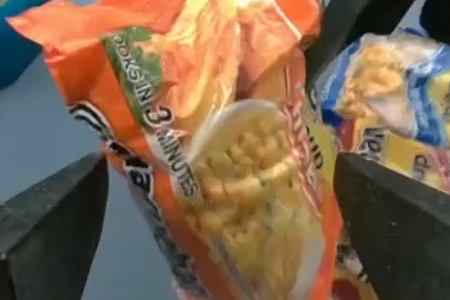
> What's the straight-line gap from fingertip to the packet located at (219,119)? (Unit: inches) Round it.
Estimated at 1 inch.
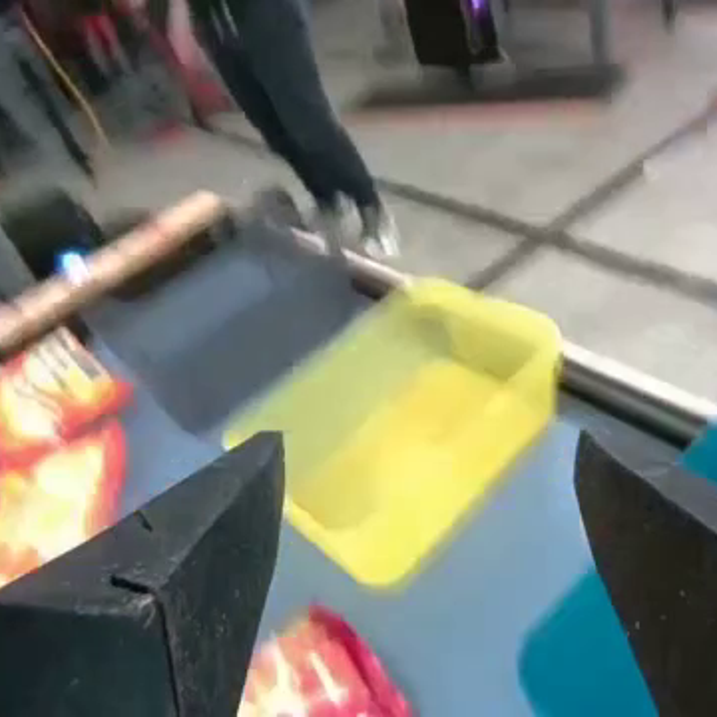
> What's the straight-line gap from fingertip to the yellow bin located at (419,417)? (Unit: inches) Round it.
Estimated at 13 inches.
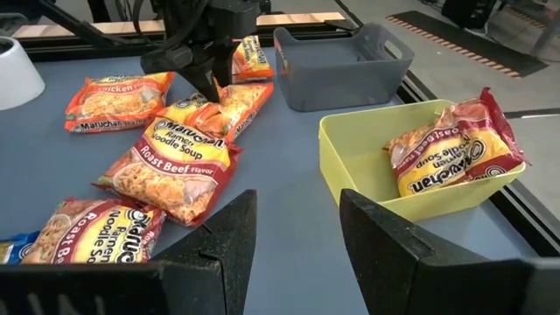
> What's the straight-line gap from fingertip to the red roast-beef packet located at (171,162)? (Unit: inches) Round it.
Estimated at 9 inches.
